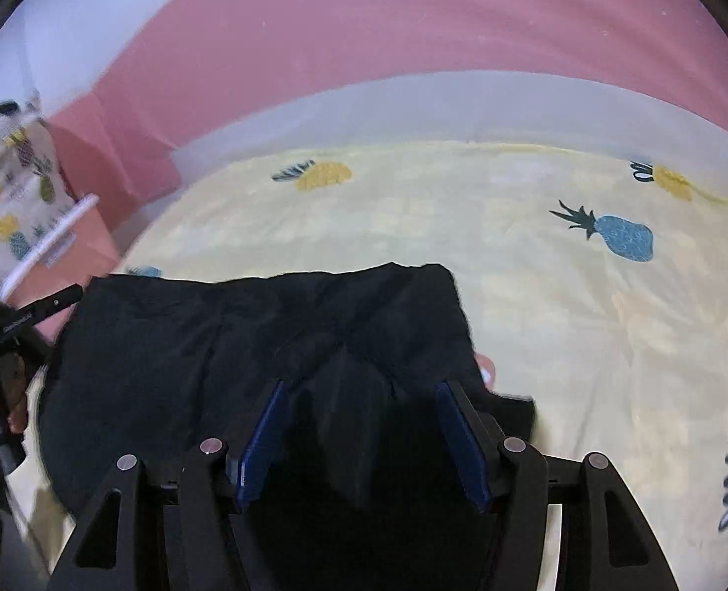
Looking at this photo, what's the depth of point (x=543, y=436) (centimetres)?
18.4 cm
Is point (x=430, y=90) more in the foreground than point (x=491, y=207)?
No
From the camera, how far is point (x=500, y=120) (centimetres)?
45.6 cm
